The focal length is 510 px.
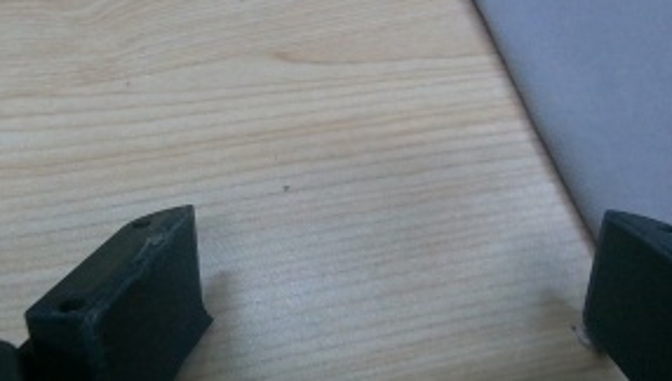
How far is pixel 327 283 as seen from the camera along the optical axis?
0.342 feet

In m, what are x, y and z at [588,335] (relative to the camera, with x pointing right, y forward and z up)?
(0.050, 0.097, -0.028)

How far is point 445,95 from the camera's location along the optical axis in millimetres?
130

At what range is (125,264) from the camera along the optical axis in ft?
0.228

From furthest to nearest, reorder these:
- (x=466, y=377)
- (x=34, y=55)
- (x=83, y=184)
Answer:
(x=34, y=55)
(x=83, y=184)
(x=466, y=377)

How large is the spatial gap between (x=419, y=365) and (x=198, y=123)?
0.252 feet

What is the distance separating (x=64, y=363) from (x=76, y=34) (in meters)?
0.112

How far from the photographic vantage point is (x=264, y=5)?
0.148 metres

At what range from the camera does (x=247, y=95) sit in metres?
0.131

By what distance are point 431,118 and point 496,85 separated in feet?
0.067

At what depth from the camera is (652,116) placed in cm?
12.5

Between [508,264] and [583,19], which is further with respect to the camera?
[583,19]

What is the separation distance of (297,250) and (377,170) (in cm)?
2.7

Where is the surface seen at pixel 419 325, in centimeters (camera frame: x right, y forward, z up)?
(1.7, 9.9, -2.7)

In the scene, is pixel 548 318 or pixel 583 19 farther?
pixel 583 19

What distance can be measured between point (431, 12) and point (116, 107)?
3.45 inches

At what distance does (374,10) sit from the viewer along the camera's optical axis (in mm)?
146

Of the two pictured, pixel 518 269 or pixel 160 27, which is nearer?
pixel 518 269

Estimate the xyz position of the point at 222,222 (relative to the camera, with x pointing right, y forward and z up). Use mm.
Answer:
(-25, 112, -7)

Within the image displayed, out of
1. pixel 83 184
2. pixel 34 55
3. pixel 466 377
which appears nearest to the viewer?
pixel 466 377

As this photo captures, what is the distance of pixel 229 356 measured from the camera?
3.81 inches

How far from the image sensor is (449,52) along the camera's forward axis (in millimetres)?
137
